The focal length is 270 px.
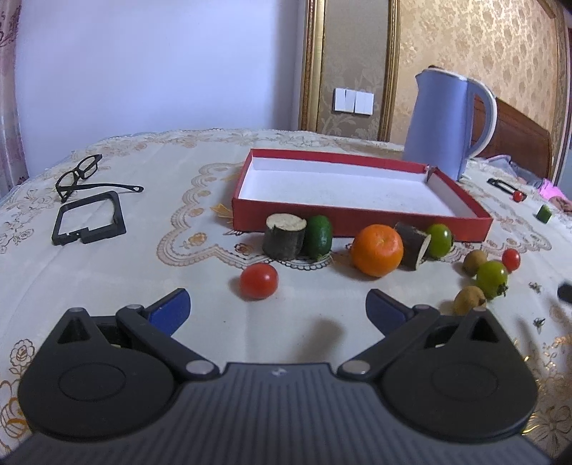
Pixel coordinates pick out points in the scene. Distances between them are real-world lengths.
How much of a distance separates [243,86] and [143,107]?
0.381 meters

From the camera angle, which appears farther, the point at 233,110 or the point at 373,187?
the point at 233,110

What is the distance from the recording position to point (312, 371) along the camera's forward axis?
59 mm

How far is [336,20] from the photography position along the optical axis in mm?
748

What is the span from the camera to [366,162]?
1.332 feet

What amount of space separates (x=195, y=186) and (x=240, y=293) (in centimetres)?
21.3

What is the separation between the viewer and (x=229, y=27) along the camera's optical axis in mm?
761

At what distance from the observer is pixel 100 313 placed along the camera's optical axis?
0.153m

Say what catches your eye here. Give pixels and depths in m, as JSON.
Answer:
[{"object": "green tomato", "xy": [439, 241], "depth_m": 0.226}, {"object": "orange", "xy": [377, 250], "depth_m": 0.198}, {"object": "red box", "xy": [357, 219], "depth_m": 0.246}, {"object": "small green fruit", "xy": [319, 235], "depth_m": 0.224}, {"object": "cloth-covered bench", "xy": [107, 287], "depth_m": 0.177}, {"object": "red cherry tomato", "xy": [258, 281], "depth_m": 0.177}]

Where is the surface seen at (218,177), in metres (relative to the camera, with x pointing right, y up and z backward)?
(-0.088, 0.072, -0.379)

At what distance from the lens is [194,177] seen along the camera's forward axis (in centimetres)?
37.5

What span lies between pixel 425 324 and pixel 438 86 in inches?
20.82

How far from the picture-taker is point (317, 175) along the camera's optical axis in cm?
40.2

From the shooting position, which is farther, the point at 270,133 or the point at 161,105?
the point at 161,105

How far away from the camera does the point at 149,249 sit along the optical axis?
0.739ft

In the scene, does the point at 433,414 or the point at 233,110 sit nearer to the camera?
the point at 433,414

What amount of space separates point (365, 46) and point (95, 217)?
1032mm

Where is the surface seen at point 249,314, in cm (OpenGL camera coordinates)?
(-2.0, -5.9, -17.1)
